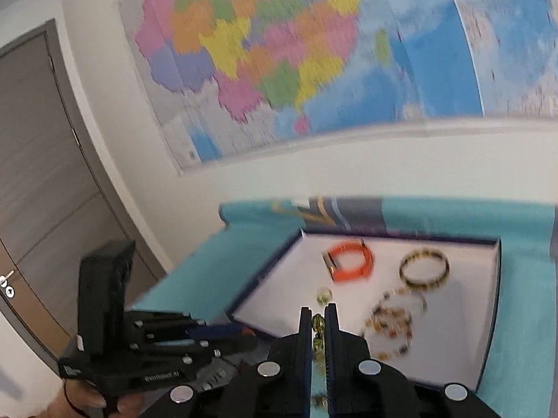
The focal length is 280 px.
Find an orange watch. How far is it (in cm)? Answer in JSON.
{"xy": [347, 247], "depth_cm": 38.6}
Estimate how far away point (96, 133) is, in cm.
101.1
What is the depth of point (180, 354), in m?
0.182
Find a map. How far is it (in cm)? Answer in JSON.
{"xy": [276, 38], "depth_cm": 33.2}
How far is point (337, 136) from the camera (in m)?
0.399
